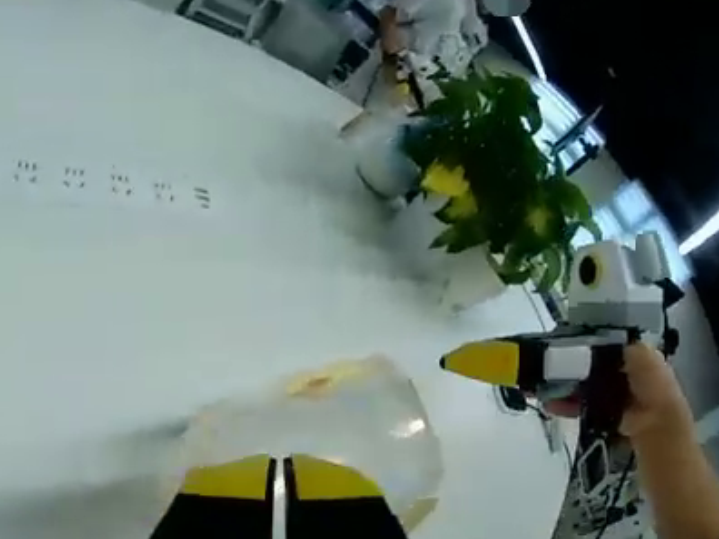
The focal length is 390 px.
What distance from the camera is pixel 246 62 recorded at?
2.365 feet

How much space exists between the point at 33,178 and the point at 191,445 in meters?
0.237

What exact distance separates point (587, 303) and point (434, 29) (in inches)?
47.63

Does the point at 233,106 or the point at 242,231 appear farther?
the point at 233,106

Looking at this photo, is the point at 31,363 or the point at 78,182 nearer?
the point at 31,363

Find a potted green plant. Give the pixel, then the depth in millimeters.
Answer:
(496, 182), 464 millimeters

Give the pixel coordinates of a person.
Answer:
(442, 9)

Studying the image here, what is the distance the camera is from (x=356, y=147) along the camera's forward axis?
2.283 feet

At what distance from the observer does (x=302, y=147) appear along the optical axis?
60.1 cm

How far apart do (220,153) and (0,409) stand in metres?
0.366

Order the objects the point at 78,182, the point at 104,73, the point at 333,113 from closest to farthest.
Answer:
the point at 78,182
the point at 104,73
the point at 333,113

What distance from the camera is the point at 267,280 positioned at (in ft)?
1.123

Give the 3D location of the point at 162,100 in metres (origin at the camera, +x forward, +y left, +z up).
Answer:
(0.406, 0.240, 0.219)

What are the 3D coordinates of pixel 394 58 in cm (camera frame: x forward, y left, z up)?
(116.0, -15.0, 70.7)

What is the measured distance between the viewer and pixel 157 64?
1.506ft

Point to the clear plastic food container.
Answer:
(333, 412)

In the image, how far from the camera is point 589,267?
0.796ft

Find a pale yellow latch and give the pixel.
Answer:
(315, 380)

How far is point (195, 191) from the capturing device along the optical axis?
1.137 feet

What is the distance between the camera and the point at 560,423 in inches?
27.93

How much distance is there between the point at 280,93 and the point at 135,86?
1.239 ft
